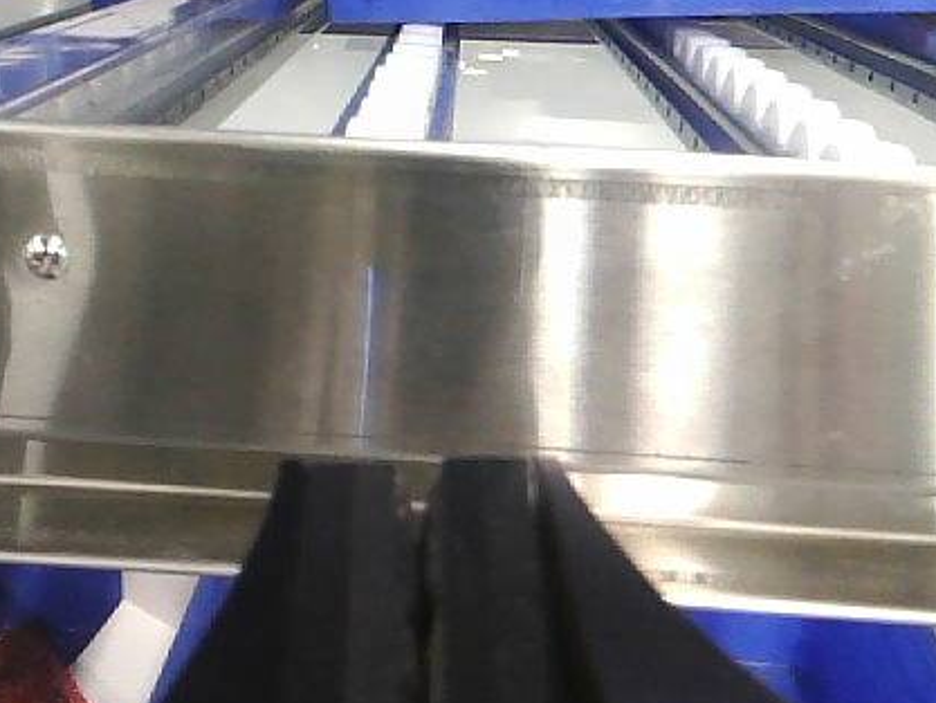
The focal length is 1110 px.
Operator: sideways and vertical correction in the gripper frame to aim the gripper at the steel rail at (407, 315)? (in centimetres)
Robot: right by 0.1 cm and down by 2.1 cm
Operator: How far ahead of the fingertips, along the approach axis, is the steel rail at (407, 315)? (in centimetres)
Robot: 9.3 cm
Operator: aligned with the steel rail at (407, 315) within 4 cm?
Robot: yes
